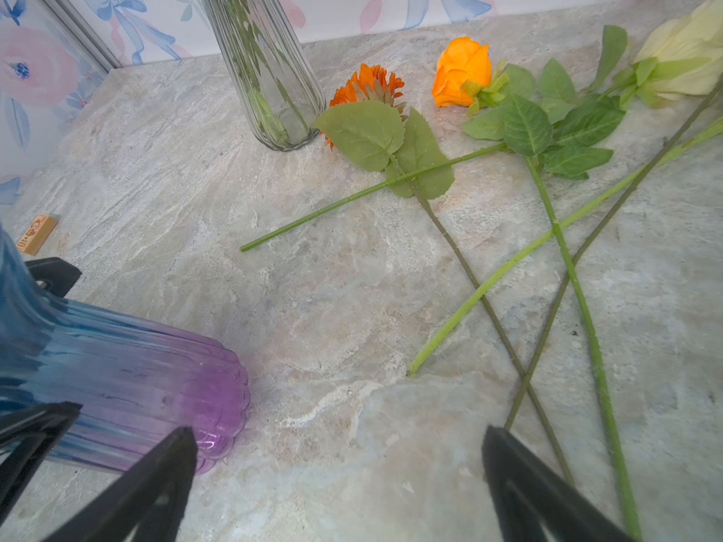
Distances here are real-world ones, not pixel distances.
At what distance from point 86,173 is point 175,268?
313mm

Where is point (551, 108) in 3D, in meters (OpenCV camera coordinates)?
(0.184, -0.148, 0.308)

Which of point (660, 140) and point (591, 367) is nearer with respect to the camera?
point (591, 367)

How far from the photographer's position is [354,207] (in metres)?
0.344

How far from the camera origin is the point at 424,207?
310 mm

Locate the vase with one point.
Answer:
[93, 366]

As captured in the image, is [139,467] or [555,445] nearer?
[139,467]

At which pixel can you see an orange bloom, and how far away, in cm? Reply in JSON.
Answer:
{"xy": [370, 85], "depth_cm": 32.9}

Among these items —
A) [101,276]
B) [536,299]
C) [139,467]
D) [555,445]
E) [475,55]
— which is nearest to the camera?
[139,467]

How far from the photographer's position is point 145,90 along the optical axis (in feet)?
1.851

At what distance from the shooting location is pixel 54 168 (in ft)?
1.716

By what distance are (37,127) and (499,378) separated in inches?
35.08

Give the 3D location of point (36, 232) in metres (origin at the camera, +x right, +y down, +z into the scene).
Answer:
(-0.497, -0.055, 0.433)

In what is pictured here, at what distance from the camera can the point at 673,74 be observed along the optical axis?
0.990 ft

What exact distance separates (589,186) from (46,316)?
409 mm

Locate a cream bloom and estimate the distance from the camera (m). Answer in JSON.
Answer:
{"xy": [689, 52], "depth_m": 0.295}

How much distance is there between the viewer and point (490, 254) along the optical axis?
289 mm

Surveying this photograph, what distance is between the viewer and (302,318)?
0.300 metres

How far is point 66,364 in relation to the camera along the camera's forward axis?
13.9cm

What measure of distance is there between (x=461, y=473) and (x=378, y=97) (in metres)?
0.335
